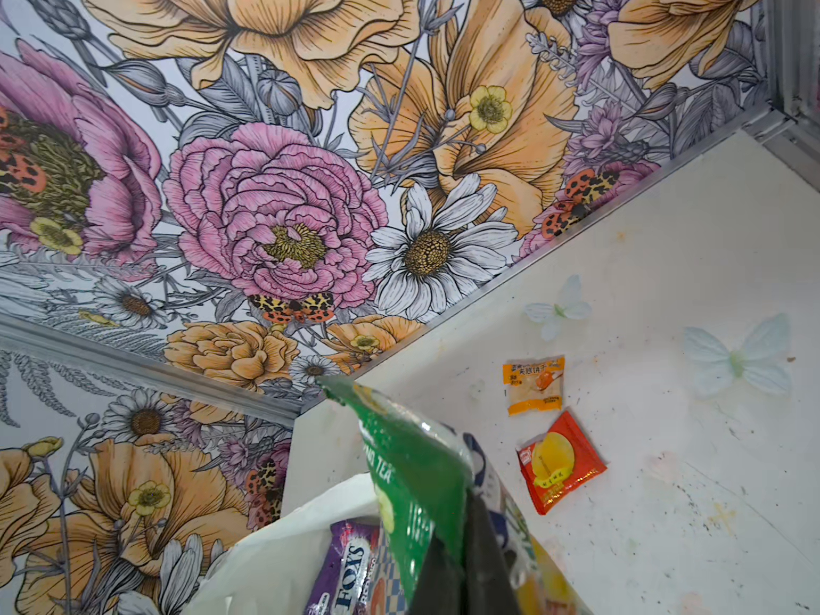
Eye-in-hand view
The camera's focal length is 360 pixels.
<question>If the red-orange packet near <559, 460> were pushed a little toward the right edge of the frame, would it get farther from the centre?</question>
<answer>yes</answer>
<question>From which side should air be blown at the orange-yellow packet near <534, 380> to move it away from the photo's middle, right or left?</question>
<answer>left</answer>
